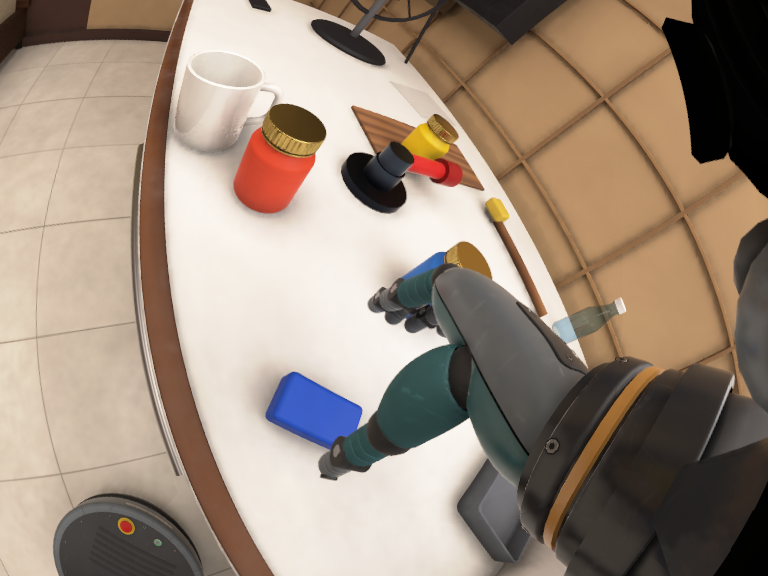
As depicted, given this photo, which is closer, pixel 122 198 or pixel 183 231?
pixel 183 231

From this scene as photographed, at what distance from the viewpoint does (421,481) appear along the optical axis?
0.27 m

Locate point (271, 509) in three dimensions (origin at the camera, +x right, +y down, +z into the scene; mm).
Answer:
(-87, 171, 180)

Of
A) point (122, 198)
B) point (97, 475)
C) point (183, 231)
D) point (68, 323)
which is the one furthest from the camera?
point (122, 198)

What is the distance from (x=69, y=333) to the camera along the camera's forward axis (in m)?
0.62

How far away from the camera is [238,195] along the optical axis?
0.913 feet

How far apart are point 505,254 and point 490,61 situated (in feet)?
2.60

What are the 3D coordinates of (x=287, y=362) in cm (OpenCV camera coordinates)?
(-8.3, 6.4, 24.9)

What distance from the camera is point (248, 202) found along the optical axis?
0.28 meters

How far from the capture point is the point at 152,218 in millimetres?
213

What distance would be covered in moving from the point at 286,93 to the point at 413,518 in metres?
0.61

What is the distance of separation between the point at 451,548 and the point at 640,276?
81.7cm

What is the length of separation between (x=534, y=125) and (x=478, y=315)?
0.99m

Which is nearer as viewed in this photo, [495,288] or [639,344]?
[495,288]

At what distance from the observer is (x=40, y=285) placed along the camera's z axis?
57.7 centimetres

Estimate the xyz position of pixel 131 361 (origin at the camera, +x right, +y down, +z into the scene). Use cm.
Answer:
(-83.5, 24.3, 74.5)

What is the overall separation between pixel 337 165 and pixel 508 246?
0.42m

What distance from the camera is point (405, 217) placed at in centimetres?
45.1

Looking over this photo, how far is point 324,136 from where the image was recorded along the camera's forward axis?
0.827 ft

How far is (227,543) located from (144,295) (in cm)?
19.8

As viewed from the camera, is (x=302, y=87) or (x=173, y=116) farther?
(x=302, y=87)

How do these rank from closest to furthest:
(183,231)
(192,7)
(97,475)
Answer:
(183,231)
(192,7)
(97,475)

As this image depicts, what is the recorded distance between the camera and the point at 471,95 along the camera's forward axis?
923mm
